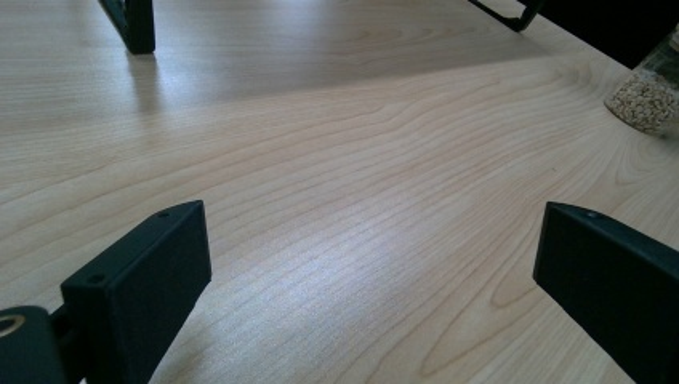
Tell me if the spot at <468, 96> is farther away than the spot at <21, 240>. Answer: Yes.
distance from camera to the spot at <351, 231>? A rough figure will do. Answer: Looks like 16 centimetres.
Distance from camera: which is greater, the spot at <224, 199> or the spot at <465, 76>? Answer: The spot at <465, 76>, it's more distant.
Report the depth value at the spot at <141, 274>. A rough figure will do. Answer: Somewhere near 6 centimetres.
